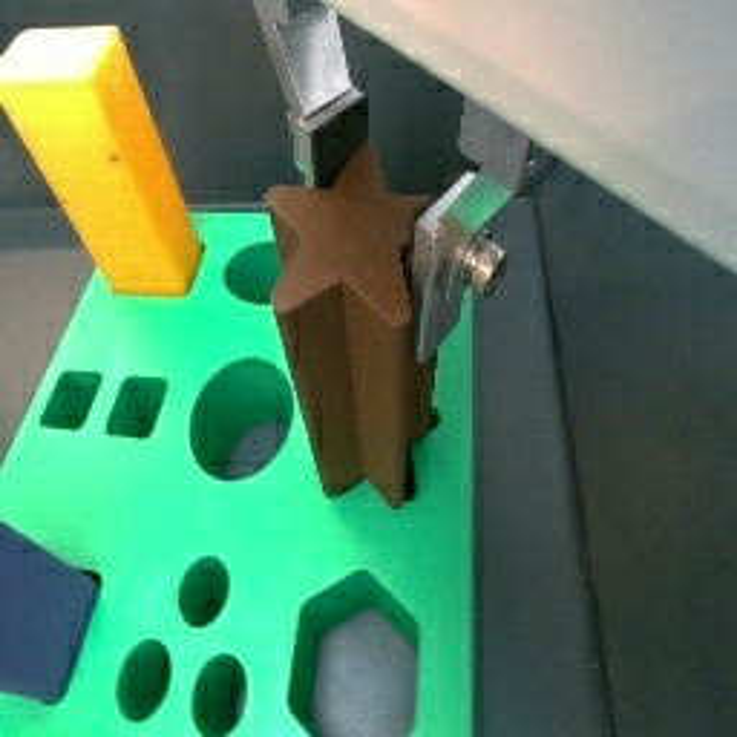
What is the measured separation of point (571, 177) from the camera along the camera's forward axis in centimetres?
30.9

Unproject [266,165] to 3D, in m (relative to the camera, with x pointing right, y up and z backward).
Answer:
(-0.074, 0.119, -0.351)

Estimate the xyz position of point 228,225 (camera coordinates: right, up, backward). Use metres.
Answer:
(-0.084, 0.068, -0.286)

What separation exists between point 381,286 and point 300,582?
106 mm

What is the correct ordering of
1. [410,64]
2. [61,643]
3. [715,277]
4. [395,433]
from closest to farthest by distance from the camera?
[395,433]
[61,643]
[715,277]
[410,64]

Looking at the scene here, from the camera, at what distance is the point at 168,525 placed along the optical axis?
0.20m

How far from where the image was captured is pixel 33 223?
38.5 centimetres

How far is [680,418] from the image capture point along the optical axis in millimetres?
203

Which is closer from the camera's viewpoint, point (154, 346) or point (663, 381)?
point (663, 381)

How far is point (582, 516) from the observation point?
0.23m

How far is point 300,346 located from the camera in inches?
5.38

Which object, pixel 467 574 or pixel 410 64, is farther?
pixel 410 64

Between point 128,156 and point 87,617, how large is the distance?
155 mm

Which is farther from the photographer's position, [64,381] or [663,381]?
[64,381]

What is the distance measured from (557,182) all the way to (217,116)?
0.824 feet

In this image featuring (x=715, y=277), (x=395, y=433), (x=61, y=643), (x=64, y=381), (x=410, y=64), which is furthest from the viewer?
(x=410, y=64)

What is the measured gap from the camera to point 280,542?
0.636 feet

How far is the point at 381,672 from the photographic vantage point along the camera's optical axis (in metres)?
0.21

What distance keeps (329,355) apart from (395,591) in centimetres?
8.3

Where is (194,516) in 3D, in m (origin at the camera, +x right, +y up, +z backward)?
(-0.075, -0.050, -0.203)

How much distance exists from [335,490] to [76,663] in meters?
0.12

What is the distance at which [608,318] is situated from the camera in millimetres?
252

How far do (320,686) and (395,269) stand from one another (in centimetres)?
15.6
